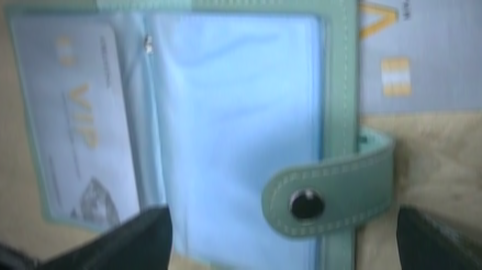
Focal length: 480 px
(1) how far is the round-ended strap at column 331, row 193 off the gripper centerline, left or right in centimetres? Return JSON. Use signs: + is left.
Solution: {"left_cm": -1.3}
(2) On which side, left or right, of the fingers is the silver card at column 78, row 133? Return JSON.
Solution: {"value": "left"}
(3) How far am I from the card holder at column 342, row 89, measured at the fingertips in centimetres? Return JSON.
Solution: {"value_cm": 4.5}
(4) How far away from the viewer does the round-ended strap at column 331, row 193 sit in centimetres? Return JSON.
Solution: {"value_cm": 12.9}
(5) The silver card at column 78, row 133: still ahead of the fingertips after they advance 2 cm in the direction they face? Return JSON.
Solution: {"value": true}
